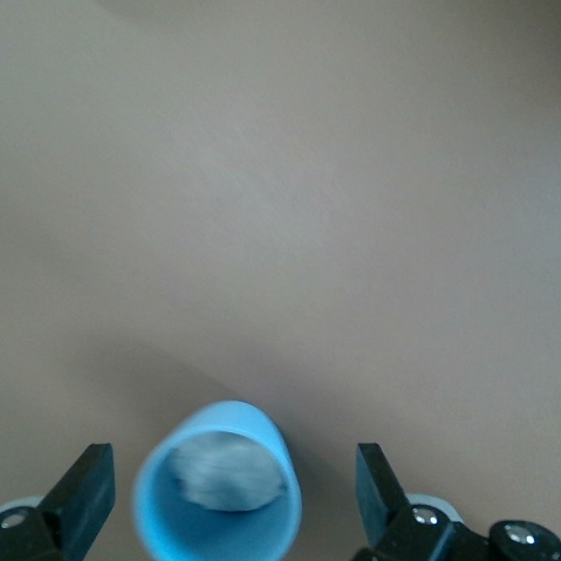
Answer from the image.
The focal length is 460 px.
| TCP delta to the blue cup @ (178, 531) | left 38 mm, down 86 mm, forward 85 mm |
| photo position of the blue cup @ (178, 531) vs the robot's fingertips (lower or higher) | lower |
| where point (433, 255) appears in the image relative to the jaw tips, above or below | above |
